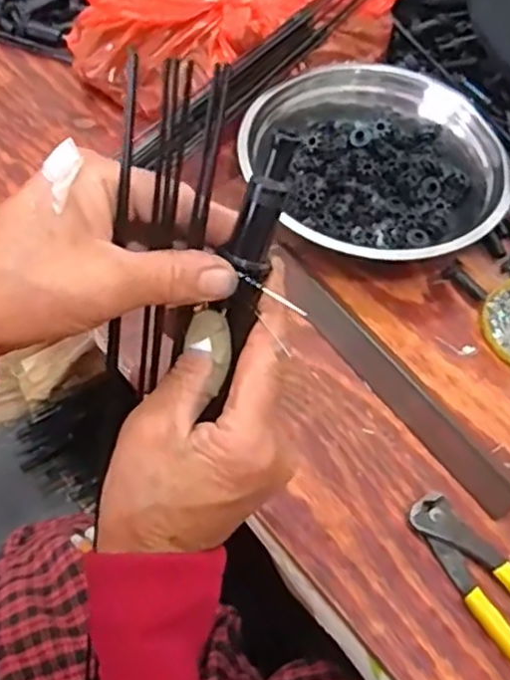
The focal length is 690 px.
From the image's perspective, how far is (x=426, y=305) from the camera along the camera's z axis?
57.1cm

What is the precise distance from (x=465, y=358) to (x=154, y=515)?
330 mm

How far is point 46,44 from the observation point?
0.716 meters

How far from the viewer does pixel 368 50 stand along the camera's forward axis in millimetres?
654

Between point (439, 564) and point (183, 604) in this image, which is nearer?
point (183, 604)

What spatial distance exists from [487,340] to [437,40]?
1.151 feet

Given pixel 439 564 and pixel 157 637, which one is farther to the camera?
pixel 439 564

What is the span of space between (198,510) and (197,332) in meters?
0.080

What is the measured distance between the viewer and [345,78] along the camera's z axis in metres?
0.622

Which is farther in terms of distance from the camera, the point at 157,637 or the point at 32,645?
the point at 32,645

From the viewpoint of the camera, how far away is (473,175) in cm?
61.7

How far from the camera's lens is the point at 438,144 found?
2.091 feet

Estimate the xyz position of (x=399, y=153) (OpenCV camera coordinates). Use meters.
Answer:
(0.131, -0.169, 0.627)

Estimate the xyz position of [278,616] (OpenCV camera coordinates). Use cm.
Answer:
(2.6, 31.4, 80.3)

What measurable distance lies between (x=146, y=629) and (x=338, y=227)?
392 millimetres

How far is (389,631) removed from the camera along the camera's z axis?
1.427 ft

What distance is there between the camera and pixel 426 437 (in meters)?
0.502

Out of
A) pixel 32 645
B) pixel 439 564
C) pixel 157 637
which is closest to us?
pixel 157 637

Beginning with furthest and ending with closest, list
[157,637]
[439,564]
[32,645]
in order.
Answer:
1. [32,645]
2. [439,564]
3. [157,637]

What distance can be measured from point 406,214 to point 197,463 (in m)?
0.378

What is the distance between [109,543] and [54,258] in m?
0.126

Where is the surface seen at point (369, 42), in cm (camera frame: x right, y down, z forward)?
(10.8, -28.4, 65.6)

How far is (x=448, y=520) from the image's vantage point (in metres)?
0.467
